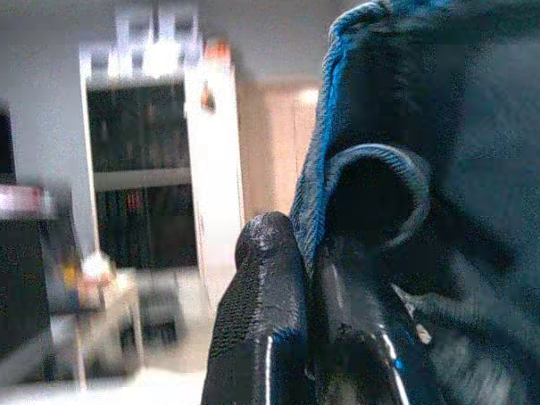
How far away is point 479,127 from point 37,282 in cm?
100.3

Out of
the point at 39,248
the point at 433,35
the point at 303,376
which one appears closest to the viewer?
the point at 303,376

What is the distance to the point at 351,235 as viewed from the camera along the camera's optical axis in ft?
0.244

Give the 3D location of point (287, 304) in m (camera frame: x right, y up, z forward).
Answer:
(0.003, -0.017, 0.061)

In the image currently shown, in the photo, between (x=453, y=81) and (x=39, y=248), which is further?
(x=39, y=248)

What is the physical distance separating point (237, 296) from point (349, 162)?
0.036m

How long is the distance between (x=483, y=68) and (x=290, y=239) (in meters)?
0.064

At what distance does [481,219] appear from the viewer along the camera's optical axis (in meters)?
0.092

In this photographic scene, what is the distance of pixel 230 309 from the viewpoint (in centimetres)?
6.4

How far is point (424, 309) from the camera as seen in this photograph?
0.320 ft

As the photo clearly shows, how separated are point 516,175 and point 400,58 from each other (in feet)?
0.131

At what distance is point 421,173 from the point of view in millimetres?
79

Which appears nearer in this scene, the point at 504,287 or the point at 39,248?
the point at 504,287

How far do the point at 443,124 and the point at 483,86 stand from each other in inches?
0.48

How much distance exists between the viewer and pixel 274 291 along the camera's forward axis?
0.063m

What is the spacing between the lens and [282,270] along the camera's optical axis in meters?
0.067

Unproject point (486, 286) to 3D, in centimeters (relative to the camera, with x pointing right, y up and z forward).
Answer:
(5.5, -2.2, 9.2)

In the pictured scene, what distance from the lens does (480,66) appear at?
0.289 feet

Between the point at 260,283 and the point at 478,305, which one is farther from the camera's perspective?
the point at 478,305

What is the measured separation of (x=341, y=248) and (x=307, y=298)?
0.012 m

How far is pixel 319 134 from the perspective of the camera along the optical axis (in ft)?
0.243

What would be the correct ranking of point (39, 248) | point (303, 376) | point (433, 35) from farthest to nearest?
point (39, 248)
point (433, 35)
point (303, 376)

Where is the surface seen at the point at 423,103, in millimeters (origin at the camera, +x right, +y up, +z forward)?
(40, 26, 94)
